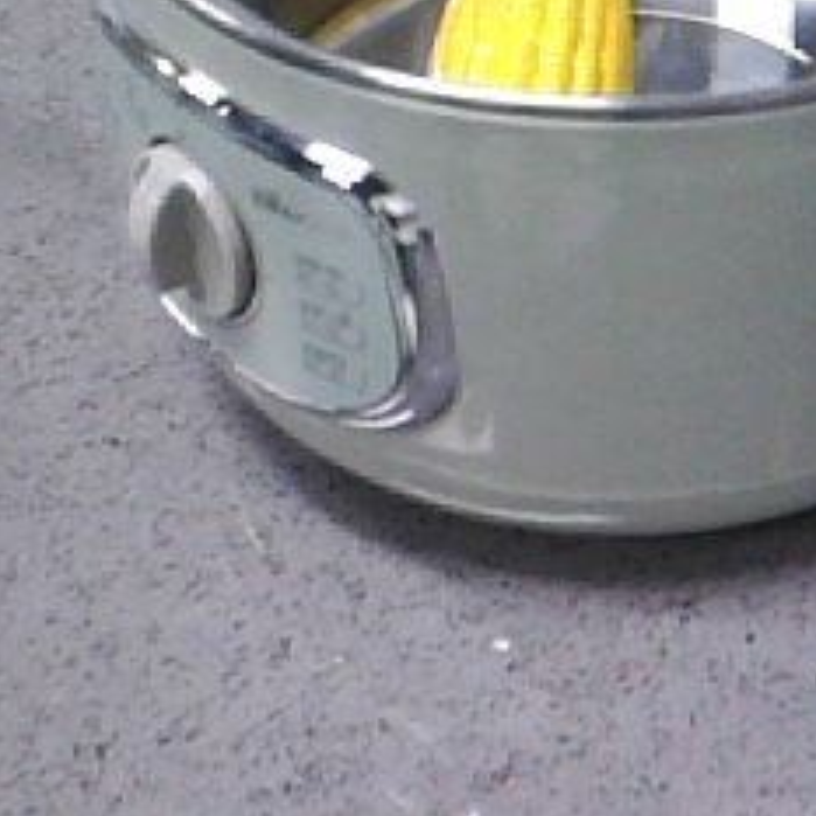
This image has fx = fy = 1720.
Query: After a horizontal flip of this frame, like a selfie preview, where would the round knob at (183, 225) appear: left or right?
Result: Right.
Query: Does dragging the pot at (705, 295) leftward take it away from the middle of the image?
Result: No.
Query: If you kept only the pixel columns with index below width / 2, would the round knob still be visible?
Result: Yes.
